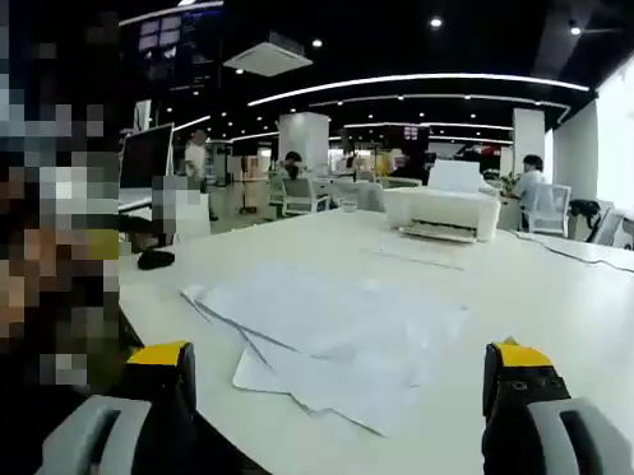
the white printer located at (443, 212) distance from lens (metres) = 0.852
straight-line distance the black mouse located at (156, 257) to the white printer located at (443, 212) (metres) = 0.884
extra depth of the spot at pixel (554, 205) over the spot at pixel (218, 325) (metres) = 1.628
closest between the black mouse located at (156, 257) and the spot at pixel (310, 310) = spot at pixel (310, 310)
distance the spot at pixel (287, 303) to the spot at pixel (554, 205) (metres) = 2.995
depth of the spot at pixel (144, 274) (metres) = 0.507
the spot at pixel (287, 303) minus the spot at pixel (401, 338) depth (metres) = 0.096
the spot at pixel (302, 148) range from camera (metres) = 4.856
